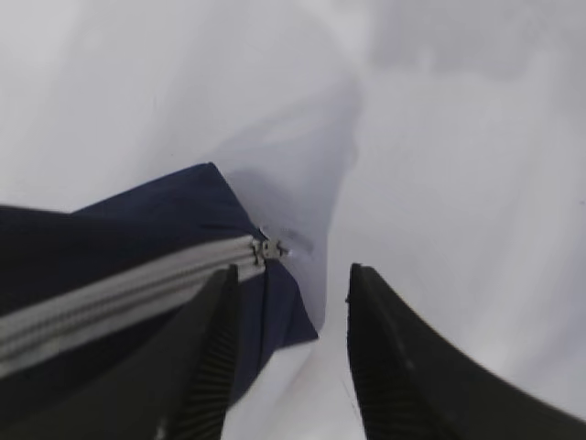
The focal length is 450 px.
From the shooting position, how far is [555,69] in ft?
0.798

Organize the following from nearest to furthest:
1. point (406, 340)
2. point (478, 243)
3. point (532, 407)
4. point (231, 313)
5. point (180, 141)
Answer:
point (532, 407)
point (406, 340)
point (231, 313)
point (478, 243)
point (180, 141)

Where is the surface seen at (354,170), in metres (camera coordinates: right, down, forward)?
(0.036, -0.020, 0.271)

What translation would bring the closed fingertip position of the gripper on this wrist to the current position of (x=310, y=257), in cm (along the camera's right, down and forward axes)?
(1.1, 0.7, 15.3)

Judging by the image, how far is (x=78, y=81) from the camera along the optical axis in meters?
0.340

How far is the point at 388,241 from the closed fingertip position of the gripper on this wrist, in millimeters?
152

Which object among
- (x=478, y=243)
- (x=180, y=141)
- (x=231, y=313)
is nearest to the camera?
(x=231, y=313)

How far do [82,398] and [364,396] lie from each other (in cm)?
6.2

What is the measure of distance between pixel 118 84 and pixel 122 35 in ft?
0.121

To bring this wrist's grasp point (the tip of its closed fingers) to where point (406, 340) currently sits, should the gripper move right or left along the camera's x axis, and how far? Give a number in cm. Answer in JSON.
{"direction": "right", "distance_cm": 2.2}

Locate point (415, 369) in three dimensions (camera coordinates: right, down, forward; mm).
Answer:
(19, 27, 73)

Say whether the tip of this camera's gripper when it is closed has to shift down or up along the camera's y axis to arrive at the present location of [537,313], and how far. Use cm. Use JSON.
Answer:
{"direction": "down", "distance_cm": 3.2}

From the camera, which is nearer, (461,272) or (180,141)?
(461,272)

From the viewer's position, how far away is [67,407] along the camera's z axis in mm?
63

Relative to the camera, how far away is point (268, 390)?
0.276 meters

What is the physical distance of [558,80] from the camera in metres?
0.242

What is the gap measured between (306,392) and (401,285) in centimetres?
8.6

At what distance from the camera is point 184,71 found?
313 millimetres

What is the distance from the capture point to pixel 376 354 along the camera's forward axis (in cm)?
9.1

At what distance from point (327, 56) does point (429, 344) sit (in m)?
0.233

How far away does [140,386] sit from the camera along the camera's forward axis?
0.226ft

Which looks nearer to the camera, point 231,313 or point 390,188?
point 231,313

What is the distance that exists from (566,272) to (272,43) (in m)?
0.218

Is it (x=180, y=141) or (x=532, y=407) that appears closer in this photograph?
(x=532, y=407)

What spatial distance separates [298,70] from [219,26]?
68 millimetres

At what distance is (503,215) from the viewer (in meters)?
0.245

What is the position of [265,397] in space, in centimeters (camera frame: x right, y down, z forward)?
(-1.8, 11.9, 27.7)
